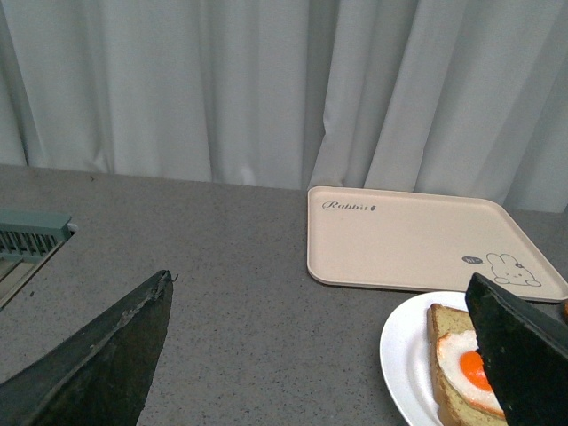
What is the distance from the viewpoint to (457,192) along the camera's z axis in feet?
2.270

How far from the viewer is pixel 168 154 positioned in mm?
687

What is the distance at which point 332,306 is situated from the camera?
45.4 cm

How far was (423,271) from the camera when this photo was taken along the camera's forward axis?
52.4cm

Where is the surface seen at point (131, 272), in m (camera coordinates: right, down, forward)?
(-0.209, 0.075, 0.485)

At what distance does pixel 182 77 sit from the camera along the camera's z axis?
0.600 m

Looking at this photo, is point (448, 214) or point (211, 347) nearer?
point (211, 347)

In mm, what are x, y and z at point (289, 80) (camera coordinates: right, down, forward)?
(10, -229, 585)

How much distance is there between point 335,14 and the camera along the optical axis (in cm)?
54.2

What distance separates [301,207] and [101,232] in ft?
1.108

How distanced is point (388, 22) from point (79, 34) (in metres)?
0.506

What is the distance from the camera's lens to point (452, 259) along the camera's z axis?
55.2 centimetres

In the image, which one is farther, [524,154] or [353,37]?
[524,154]

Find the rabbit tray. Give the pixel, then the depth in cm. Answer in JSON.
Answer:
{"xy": [408, 234], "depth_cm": 60.0}

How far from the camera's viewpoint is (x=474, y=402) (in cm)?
33.1

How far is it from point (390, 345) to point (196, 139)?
0.488 m

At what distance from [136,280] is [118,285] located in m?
0.023

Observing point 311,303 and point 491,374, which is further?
point 311,303
